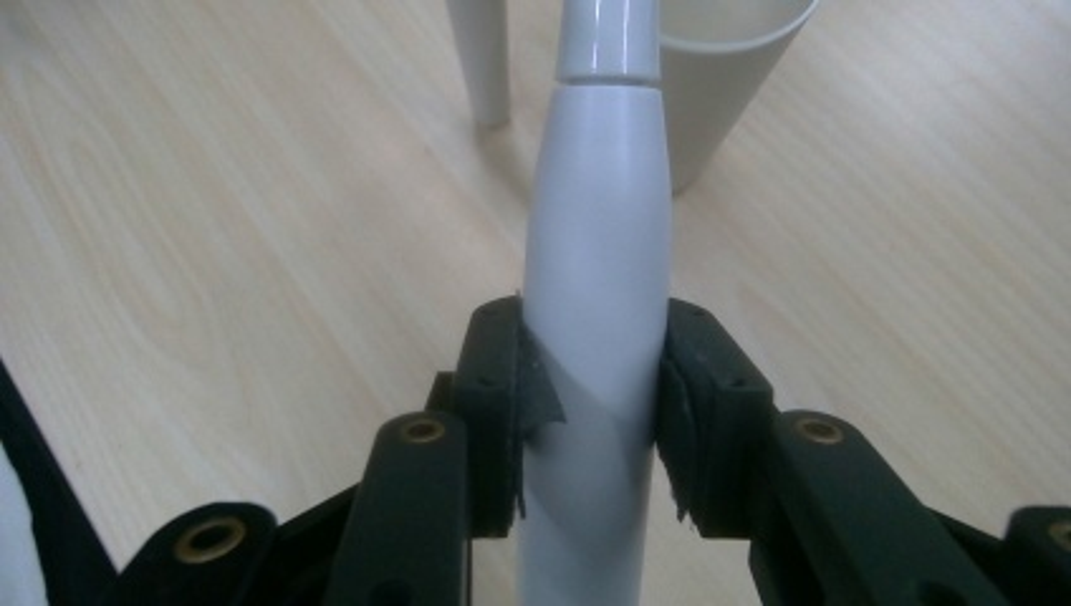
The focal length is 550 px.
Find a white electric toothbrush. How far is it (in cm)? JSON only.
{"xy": [594, 253], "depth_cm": 8.0}
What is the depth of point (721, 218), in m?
0.239
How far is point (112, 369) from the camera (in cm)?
22.0
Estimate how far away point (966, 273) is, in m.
0.235
